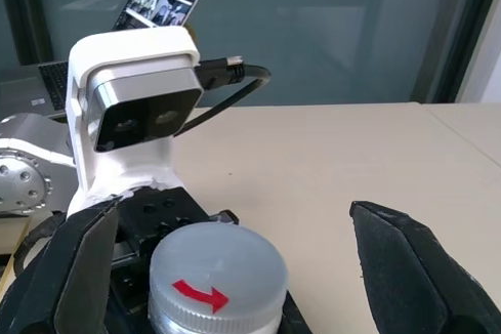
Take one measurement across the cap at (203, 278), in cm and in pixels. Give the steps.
Physical size: about 4.4 cm
Edge pixels: (150, 278), (286, 278)
Size in the image = 286 - 150 = 136 px
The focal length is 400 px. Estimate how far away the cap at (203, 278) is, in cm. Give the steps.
Distance from the camera = focal length * physical size / size in the image = 400 * 4.4 / 136 = 12.9 cm
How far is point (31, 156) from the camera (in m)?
0.222
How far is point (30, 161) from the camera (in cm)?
22.2
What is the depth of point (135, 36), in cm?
15.5
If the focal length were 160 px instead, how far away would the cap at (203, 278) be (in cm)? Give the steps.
Distance from the camera = focal length * physical size / size in the image = 160 * 4.4 / 136 = 5.2 cm
